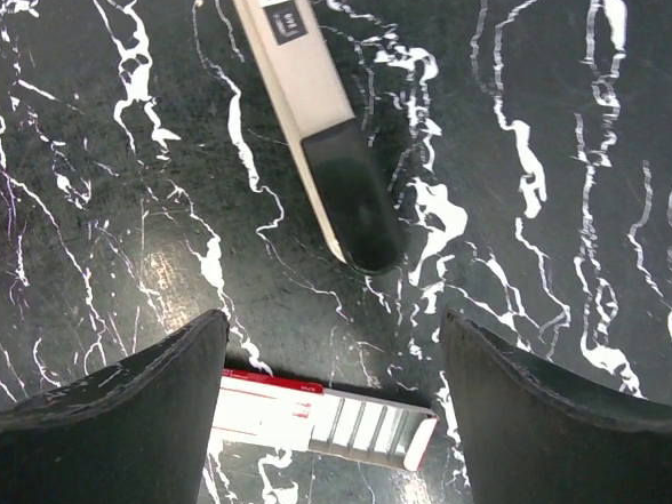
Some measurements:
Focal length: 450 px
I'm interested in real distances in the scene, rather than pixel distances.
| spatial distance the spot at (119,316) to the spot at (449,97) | 211 mm |
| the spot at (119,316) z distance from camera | 245 mm |
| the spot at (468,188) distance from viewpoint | 241 mm |
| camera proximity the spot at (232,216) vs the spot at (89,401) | the spot at (89,401) |
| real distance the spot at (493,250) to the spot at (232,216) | 144 mm |
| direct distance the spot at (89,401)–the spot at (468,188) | 209 mm |
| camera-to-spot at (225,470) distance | 271 mm |
